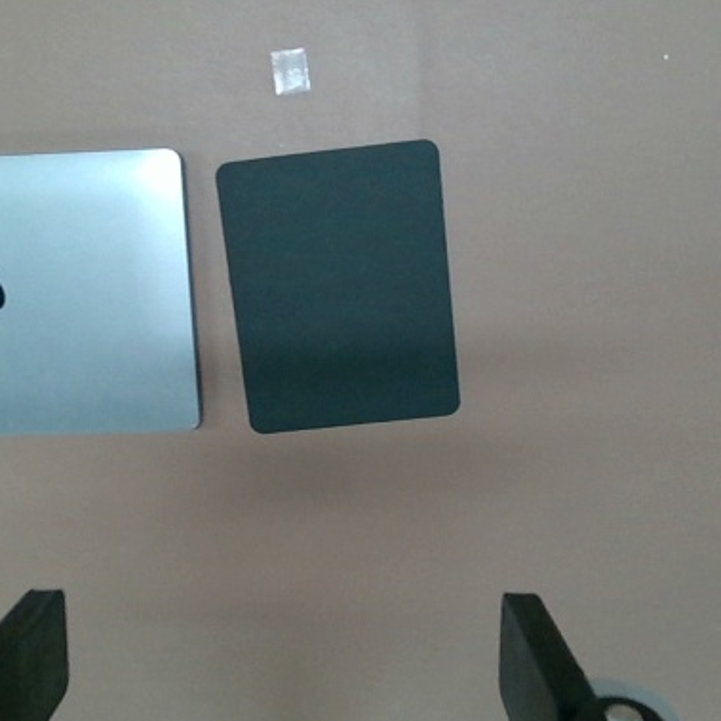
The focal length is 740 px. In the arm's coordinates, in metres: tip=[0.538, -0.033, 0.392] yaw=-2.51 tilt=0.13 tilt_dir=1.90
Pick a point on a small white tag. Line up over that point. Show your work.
Small white tag: at (290, 65)
Going straight down, the gripper lands at: (338, 302)
Offset right in the image ≈ -0.031 m
Offset up in the image ≈ 0.170 m
Image right, in the arm's axes = (cos(yaw), sin(yaw)) = (cos(-2.51), sin(-2.51)) = (-0.807, -0.590)
Image up, in the arm's axes = (-sin(yaw), cos(yaw)) = (0.590, -0.807)
Move = offset right × image right + offset up × image up = -0.031 × (-0.807, -0.590) + 0.170 × (0.590, -0.807) = (0.125, -0.119) m
New position = tip + move = (0.538, -0.033) + (0.125, -0.119) = (0.663, -0.152) m
Length of the move = √(0.125² + (-0.119)²) = 0.173 m
Lined up already (within 0.02 m)? 0.173 ≥ 0.02, so no
